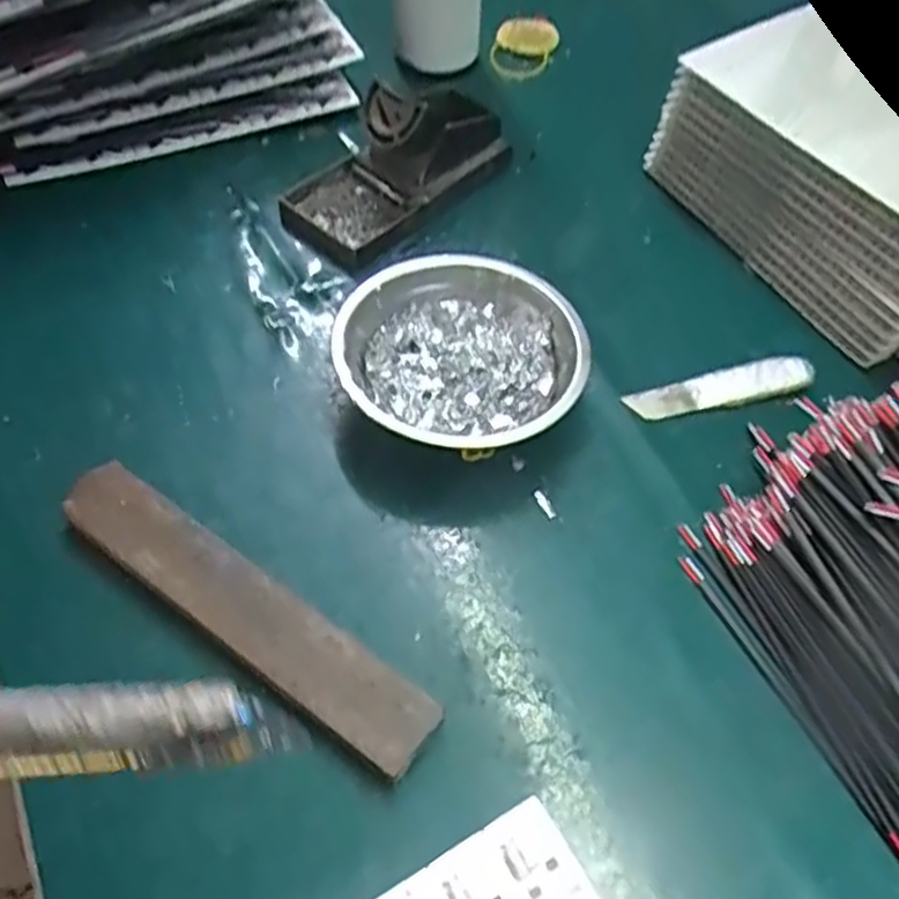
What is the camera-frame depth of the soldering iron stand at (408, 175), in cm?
50.1
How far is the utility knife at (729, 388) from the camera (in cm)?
44.3
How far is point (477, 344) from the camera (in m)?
0.404
